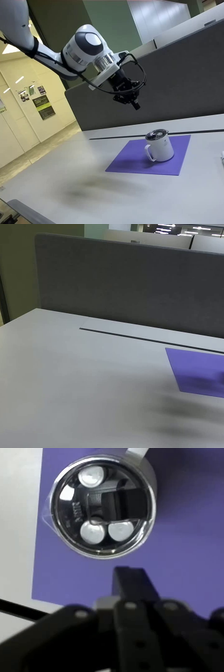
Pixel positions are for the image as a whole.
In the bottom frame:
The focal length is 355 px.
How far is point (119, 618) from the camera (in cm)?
11.9
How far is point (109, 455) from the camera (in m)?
0.269
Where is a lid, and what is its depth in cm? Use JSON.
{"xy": [101, 508], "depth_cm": 28.5}
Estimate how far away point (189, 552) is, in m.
0.373
